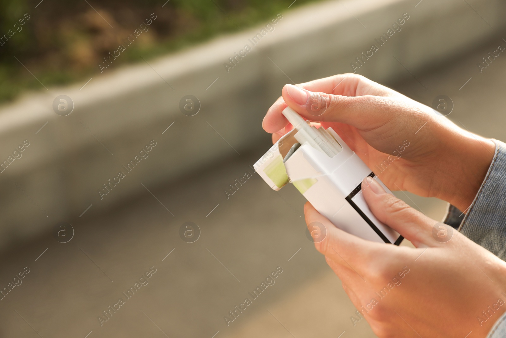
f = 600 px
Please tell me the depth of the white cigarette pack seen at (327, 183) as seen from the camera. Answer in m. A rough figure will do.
0.31 m.
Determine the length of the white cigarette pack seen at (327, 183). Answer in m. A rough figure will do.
0.08 m.
